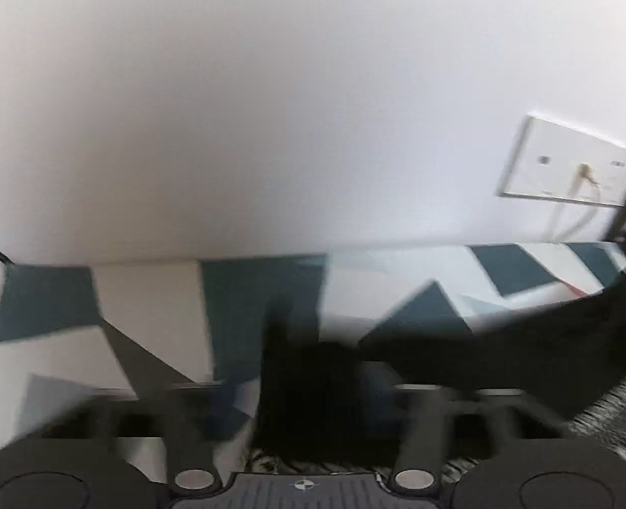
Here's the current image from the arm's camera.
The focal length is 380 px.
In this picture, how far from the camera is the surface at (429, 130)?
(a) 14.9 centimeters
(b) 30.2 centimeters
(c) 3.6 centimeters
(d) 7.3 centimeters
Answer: (b)
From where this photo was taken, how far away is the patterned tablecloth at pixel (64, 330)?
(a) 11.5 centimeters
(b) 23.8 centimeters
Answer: (b)
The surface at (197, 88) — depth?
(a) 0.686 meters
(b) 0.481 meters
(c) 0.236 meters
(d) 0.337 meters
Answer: (c)
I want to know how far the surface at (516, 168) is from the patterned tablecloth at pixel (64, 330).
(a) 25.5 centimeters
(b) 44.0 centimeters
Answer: (b)
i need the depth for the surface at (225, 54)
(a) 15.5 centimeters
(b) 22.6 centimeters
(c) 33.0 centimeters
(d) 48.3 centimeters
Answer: (b)
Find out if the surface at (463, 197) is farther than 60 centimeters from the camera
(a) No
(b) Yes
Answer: (a)
